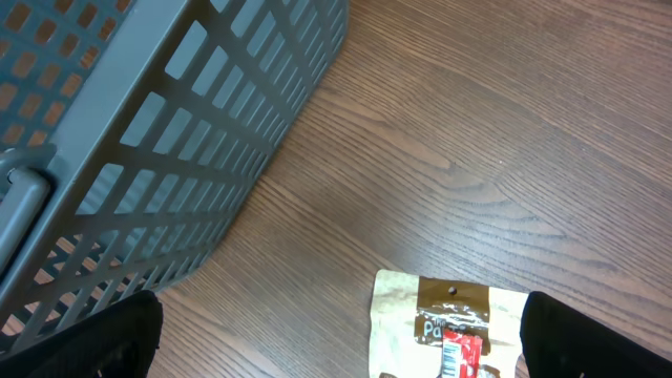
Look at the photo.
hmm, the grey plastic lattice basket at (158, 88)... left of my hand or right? Left
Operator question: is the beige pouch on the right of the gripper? Yep
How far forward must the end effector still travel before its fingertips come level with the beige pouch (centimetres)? 18.5cm
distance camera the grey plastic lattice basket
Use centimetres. 14.2cm
